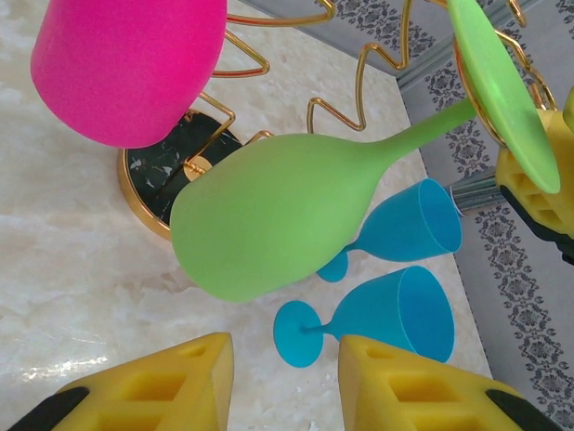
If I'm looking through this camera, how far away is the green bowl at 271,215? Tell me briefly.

In this image, the depth of the green bowl at 271,215 is roughly 16.3 cm.

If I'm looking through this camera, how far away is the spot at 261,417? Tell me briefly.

In this image, the depth of the spot at 261,417 is roughly 35.8 cm.

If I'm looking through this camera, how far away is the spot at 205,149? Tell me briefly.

In this image, the depth of the spot at 205,149 is roughly 39.6 cm.

